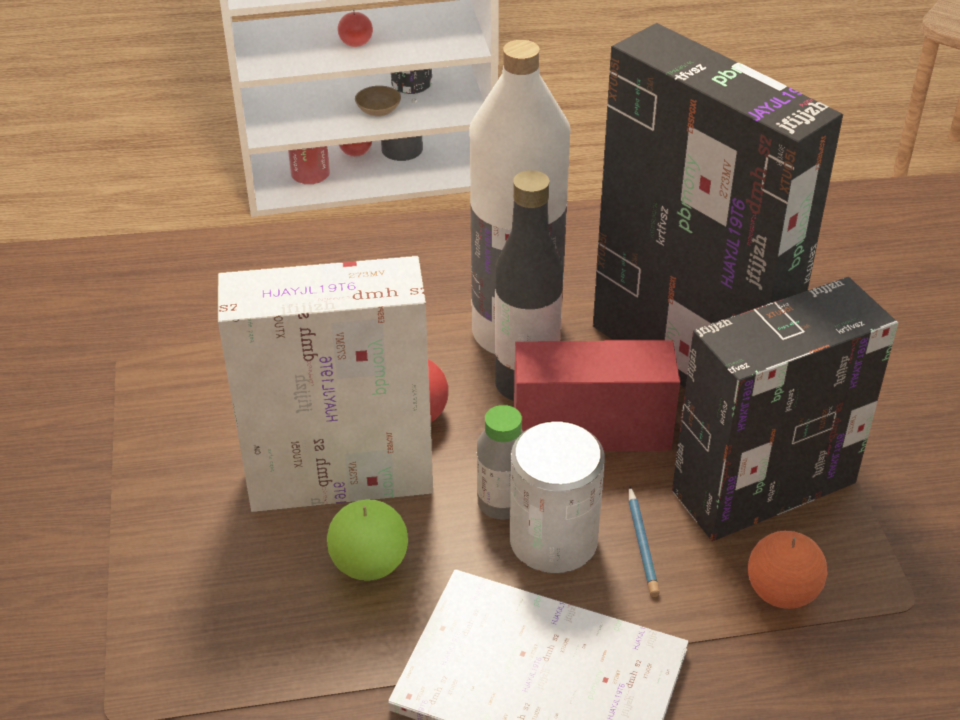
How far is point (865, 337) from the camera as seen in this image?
42.96 inches

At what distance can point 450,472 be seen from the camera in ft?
4.065

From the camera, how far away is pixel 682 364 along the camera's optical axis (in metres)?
1.300

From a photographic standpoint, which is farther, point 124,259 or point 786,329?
point 124,259

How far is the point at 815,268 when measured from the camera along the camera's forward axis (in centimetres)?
144.8

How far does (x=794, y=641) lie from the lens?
3.632 ft

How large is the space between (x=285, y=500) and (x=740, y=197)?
1.508 ft

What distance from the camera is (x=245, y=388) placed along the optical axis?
43.59 inches

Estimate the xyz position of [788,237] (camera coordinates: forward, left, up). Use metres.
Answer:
(1.133, -0.250, 0.099)

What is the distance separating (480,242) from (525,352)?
11.8cm

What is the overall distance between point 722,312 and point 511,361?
195 millimetres

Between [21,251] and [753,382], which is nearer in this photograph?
[753,382]

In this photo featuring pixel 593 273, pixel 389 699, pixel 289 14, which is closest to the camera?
pixel 389 699

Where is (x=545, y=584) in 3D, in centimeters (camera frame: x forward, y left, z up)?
(114.8, -5.4, -18.4)

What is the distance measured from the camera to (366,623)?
1120mm

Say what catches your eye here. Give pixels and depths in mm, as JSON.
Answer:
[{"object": "bottle", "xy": [526, 279], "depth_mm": 1205}, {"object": "book", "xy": [533, 661], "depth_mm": 1079}]

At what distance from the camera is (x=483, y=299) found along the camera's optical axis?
1316 millimetres

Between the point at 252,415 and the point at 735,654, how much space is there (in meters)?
0.428
